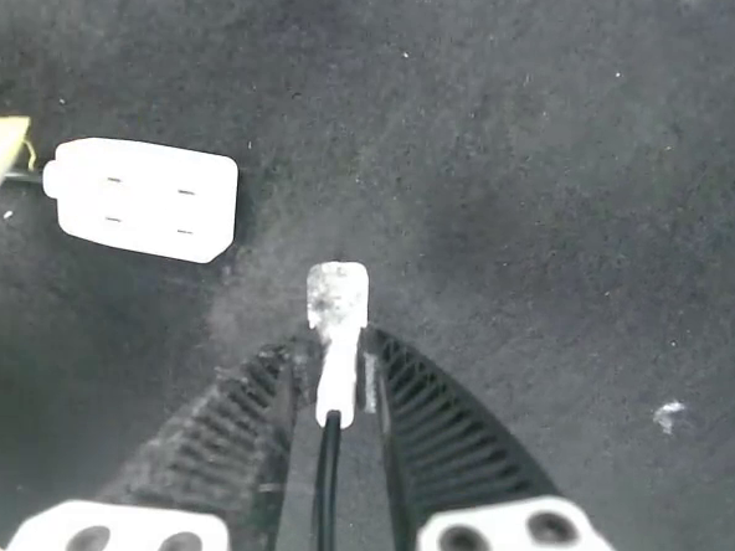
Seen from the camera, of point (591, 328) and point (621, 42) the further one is point (591, 328).
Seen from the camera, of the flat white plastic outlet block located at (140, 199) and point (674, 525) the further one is point (674, 525).
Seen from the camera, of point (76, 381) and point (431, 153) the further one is point (76, 381).
